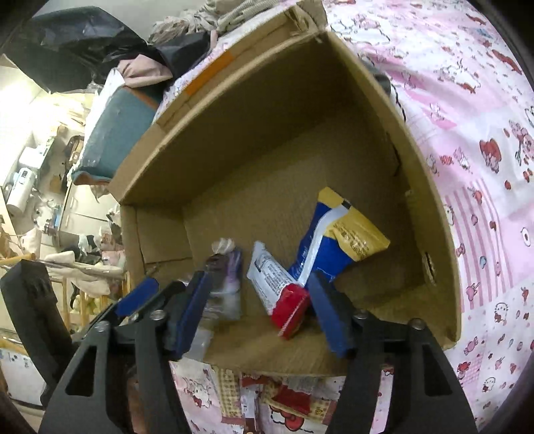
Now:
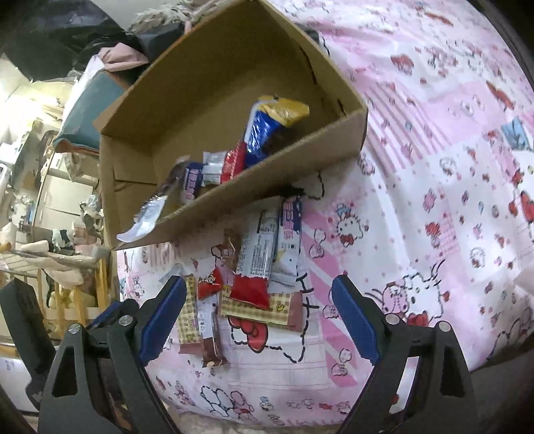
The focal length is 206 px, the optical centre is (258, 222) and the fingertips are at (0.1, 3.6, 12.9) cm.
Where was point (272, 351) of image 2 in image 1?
[305, 432]
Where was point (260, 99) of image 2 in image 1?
[325, 204]
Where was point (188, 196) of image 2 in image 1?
[233, 289]
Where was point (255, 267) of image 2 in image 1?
[302, 386]
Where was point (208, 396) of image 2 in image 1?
out of view
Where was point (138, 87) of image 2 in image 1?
[164, 153]
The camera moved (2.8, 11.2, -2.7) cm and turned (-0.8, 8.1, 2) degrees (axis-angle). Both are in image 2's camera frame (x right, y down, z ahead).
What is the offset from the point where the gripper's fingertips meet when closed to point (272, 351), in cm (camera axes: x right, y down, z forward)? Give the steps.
In image 1: (305, 432)
Lens distortion: too large to triangulate
Estimated depth: about 17.1 cm
Right of the camera: about 1.4 cm
Down from the camera: about 12.5 cm
From the fingertips = (right, down, depth) - fingertips = (1.4, 12.5, 17.1) - (0.1, 3.6, 12.9) = (1.3, 8.9, 4.2) cm
Between the fingers? no
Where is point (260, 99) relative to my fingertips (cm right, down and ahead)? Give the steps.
In image 1: (325, 204)
Lens distortion: too large to triangulate
Estimated depth: about 20.1 cm
Right of the camera: about 0.2 cm
Down from the camera: about -13.6 cm
From the fingertips = (right, down, depth) - fingertips = (0.2, -13.6, 20.1) - (0.1, 3.6, 12.9) = (0.1, -17.2, 7.2) cm
Between the fingers? no
